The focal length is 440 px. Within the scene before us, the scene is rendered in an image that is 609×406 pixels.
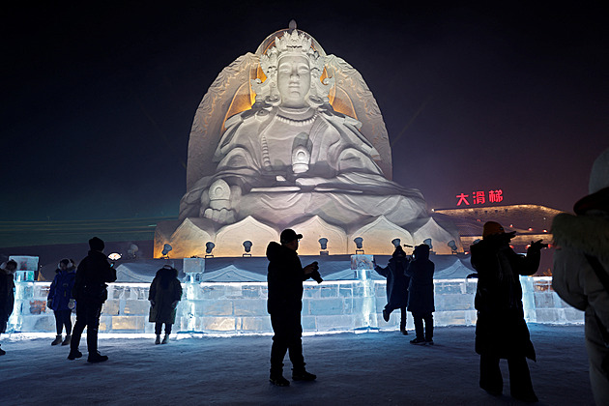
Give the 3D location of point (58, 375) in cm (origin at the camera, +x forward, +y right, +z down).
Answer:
(367, -203, 142)

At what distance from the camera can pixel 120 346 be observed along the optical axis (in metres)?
5.39

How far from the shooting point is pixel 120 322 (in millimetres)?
6441

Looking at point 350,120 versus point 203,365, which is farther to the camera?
point 350,120

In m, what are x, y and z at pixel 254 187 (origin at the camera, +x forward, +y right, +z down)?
(10.76, -1.20, -0.39)

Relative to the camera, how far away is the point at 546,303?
23.8 ft

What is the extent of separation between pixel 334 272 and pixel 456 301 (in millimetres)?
1968

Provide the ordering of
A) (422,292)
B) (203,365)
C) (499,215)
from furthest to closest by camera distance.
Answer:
(499,215), (422,292), (203,365)

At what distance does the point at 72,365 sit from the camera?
13.5 ft

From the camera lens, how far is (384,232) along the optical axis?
9.80m

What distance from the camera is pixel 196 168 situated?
1275cm

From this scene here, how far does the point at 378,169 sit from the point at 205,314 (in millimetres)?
7155

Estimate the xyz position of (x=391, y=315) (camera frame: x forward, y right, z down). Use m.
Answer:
(6.66, 1.29, 1.68)

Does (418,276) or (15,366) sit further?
(418,276)

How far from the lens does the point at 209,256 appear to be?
8.98 metres

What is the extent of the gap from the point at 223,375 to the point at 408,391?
145 centimetres

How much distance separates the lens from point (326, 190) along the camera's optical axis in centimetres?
1038

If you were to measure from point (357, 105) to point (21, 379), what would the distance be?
1217 cm

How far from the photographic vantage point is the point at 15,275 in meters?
6.80

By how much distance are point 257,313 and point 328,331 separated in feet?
3.36

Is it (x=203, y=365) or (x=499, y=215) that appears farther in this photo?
(x=499, y=215)

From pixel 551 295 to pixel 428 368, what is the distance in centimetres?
472

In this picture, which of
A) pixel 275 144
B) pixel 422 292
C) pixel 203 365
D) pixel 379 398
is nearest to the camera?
pixel 379 398
